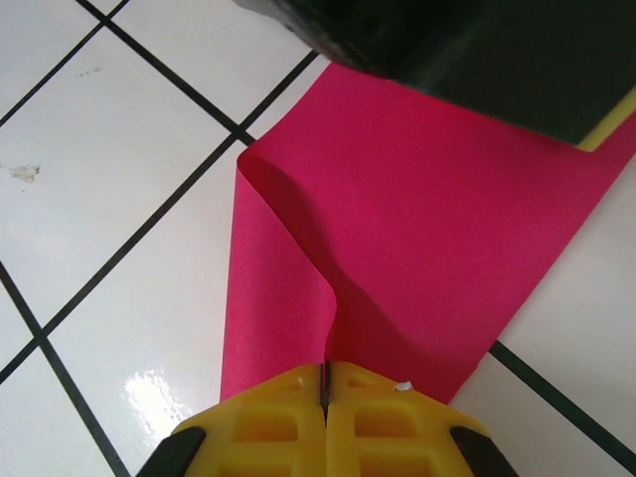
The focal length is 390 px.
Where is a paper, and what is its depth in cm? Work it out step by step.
Pixel: (402, 218)
Endpoints: (233, 228), (558, 254)
Apparent size = sqrt((558 - 233)**2 + (254 - 228)**2) = 326 px
Actual size ~ 9.4 cm
Distance = focal length * actual size / apparent size = 390 * 9.4 / 326 = 11.2 cm
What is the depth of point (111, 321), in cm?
13.1
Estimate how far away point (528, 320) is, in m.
0.101
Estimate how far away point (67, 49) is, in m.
0.179
